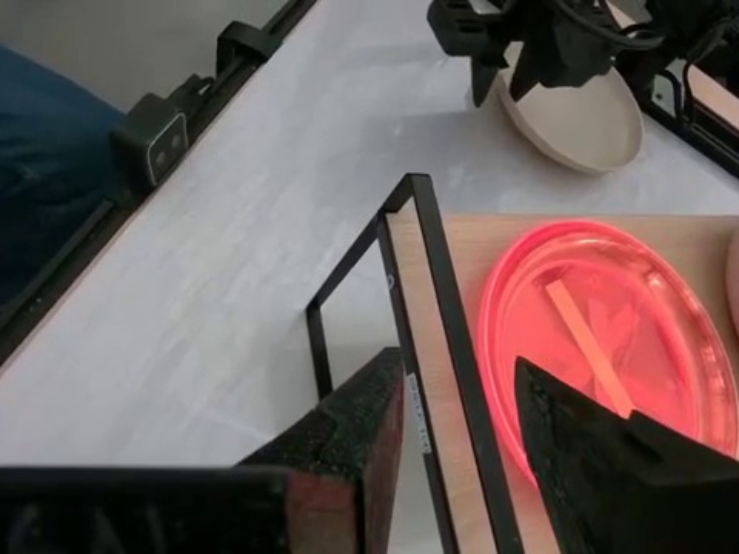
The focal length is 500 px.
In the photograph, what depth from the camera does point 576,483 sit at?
72mm

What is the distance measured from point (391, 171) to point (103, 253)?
233mm

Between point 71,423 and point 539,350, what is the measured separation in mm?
262

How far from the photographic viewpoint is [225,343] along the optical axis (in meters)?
0.337

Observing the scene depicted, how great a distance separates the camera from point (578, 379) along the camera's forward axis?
0.773 ft

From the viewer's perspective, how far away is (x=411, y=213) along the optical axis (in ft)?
0.805

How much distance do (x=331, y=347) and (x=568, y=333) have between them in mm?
174

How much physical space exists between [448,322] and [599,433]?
12.6 centimetres

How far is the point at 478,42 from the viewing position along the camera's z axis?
39.9 centimetres

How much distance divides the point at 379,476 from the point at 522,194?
450mm

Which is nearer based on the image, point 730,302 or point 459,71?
point 730,302

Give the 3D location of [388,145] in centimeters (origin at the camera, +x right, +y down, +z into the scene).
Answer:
(1.8, -11.9, 45.0)

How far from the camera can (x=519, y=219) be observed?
0.270 m

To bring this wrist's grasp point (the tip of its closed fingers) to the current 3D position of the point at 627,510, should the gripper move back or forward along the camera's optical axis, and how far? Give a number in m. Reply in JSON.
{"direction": "back", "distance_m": 0.050}

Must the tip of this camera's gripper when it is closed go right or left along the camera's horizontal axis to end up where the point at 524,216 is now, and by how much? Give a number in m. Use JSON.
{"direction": "right", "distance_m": 0.068}

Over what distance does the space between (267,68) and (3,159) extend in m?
0.348

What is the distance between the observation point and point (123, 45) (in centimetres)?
131.6

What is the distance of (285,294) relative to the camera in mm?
364

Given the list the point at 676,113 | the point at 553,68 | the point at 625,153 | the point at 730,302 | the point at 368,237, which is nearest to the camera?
the point at 368,237

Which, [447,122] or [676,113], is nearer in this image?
[447,122]

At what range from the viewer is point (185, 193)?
369 millimetres

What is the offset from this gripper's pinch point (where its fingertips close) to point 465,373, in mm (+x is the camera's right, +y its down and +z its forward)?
(18, 17, 77)

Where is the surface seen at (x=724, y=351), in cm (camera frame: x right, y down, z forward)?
(19.6, 4.1, 25.9)

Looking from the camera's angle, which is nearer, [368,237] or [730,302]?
[368,237]

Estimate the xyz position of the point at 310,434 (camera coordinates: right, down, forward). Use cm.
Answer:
(-0.8, 2.1, 6.8)

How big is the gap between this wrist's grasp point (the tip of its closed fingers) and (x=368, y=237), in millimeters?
165

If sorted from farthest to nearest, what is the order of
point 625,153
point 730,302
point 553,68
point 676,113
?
point 676,113 > point 625,153 > point 553,68 > point 730,302
